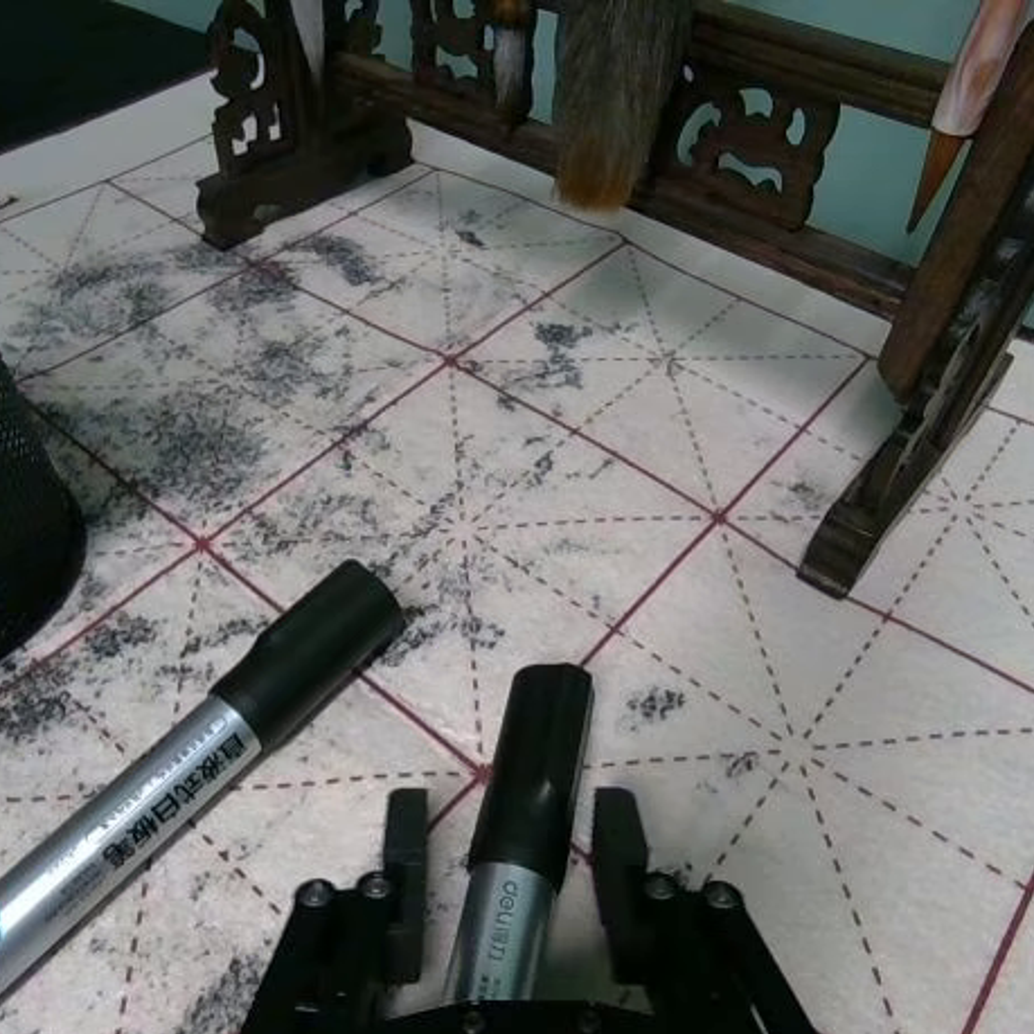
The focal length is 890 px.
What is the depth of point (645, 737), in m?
0.200
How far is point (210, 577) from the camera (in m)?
0.231
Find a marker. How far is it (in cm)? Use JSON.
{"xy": [302, 658], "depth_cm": 19.7}
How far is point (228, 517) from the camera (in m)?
0.245
